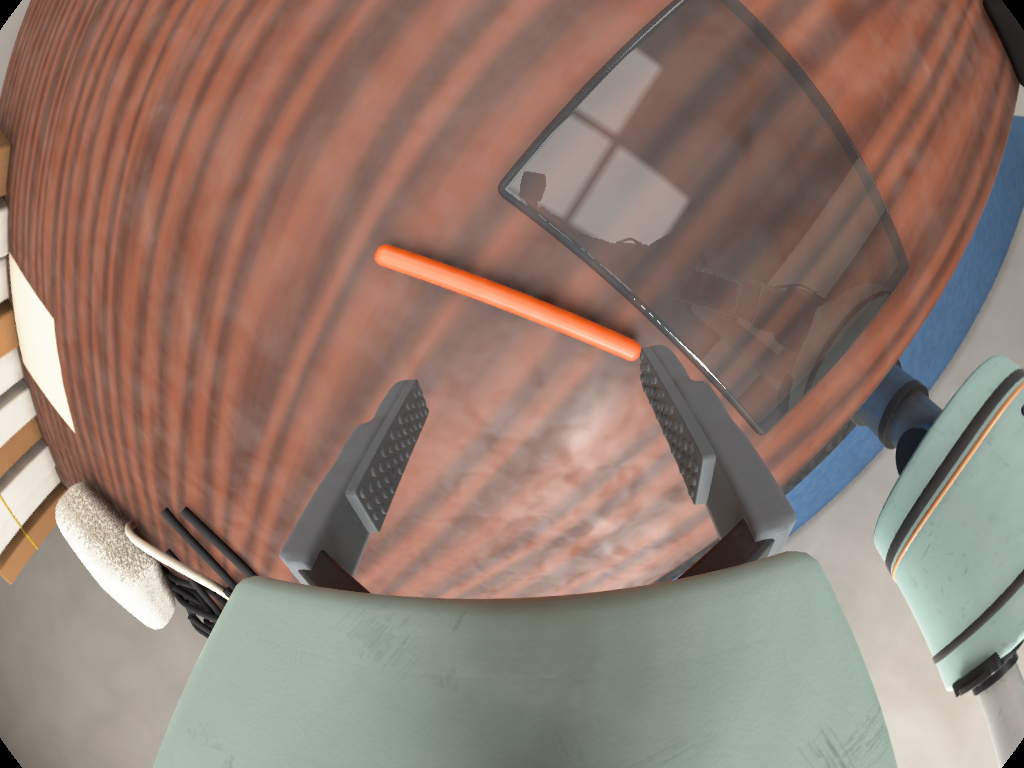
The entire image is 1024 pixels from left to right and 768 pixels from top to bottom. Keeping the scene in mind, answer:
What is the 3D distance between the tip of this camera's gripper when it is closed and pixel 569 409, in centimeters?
12.4

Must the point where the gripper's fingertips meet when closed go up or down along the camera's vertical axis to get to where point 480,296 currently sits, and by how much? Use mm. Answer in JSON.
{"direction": "up", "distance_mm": 48}

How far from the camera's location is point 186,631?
123.5 cm

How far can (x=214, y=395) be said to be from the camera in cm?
26.7

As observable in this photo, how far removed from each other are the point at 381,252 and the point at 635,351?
0.159 metres

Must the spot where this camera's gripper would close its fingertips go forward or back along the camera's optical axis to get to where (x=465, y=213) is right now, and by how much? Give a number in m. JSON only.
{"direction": "forward", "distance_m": 0.060}

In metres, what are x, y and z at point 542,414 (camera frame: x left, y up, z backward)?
(-0.021, -0.021, -0.256)

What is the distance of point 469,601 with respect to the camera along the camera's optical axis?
4.0 cm

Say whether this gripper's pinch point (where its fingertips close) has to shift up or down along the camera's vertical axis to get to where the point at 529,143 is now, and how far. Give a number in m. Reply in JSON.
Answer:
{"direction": "up", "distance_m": 0.129}

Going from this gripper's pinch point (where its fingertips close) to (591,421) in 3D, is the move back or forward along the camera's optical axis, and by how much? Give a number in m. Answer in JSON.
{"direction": "forward", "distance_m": 0.122}

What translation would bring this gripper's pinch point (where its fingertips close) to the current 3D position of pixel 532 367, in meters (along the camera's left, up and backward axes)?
(-0.007, 0.010, -0.104)

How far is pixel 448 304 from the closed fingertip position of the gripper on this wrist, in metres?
0.108

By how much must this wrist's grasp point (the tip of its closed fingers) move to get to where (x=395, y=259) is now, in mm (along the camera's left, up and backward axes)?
(72, 69, -61)

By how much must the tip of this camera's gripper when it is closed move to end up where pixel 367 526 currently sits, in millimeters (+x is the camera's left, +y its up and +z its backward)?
(45, -39, 44)

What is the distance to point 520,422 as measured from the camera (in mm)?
260

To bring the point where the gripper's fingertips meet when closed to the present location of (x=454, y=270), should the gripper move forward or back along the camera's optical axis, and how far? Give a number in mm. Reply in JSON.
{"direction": "forward", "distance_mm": 66}

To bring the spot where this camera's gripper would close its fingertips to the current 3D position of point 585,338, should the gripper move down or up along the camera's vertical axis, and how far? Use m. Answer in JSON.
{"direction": "up", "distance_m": 0.026}

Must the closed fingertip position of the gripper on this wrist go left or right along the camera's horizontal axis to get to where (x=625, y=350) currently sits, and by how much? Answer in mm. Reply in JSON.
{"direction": "right", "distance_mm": 61}
